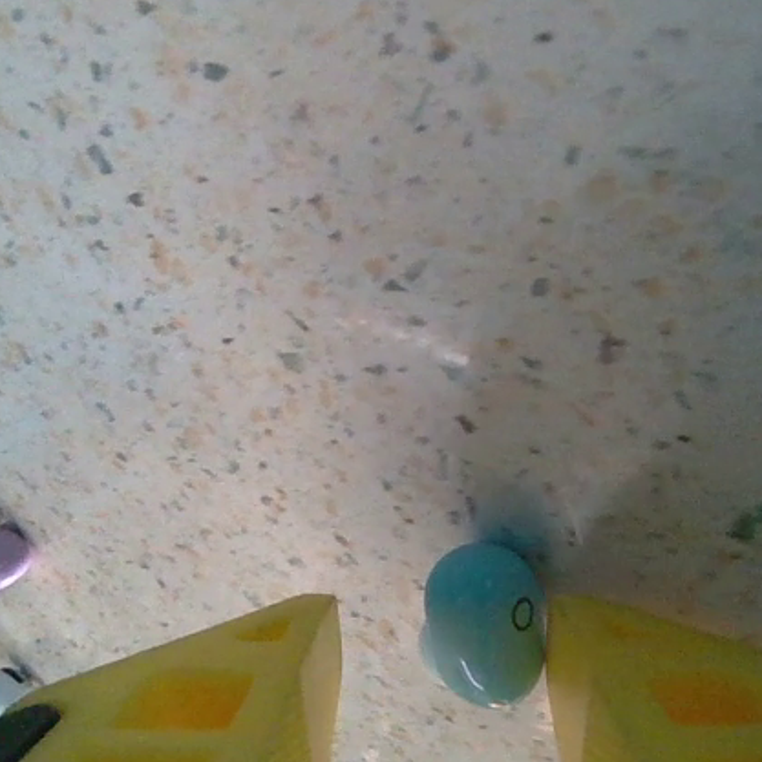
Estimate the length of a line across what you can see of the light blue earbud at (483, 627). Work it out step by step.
Actual size: about 2.1 cm
Edges: (483, 539), (483, 706)
Size in pixels = 706 - 539 = 167 px
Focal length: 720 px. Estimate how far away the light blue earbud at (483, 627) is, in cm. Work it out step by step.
Depth = focal length * actual size / size in pixels = 720 * 2.1 / 167 = 9.1 cm
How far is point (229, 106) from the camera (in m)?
0.087
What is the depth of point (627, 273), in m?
0.072
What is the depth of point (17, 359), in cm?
14.2
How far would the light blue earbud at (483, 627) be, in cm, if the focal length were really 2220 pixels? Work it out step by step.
Depth = focal length * actual size / size in pixels = 2220 * 2.1 / 167 = 27.9 cm
